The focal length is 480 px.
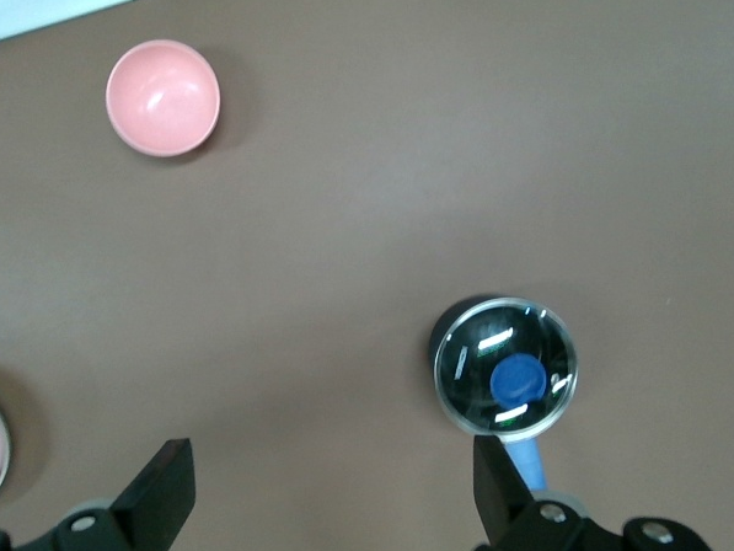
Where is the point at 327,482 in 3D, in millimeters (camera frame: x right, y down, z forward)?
(-55, 287, 659)

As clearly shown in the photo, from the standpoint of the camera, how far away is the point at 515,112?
0.62 m

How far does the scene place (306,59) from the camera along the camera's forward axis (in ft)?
2.02

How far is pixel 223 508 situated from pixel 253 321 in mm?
268

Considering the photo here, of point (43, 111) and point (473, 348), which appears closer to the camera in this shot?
point (473, 348)

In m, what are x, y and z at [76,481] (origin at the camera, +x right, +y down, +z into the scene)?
(-0.405, 0.288, 0.658)

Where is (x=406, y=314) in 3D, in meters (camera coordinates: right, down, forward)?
(0.053, 0.052, 0.642)

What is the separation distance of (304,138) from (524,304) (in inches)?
13.77

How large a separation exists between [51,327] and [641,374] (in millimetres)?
810

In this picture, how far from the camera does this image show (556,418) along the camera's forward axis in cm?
59.3

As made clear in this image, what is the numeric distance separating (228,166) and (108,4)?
0.850 ft

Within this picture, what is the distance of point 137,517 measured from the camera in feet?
0.38

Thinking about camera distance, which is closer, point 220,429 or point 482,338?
point 482,338

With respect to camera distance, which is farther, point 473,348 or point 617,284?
point 617,284

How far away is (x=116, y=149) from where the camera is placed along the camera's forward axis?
24.61 inches

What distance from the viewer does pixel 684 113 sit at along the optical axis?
62.3 cm

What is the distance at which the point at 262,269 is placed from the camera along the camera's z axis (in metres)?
0.64

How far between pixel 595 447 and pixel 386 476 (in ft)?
0.96

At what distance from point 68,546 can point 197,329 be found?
0.57 meters

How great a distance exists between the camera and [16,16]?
60.6 cm

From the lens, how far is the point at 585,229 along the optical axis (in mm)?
635
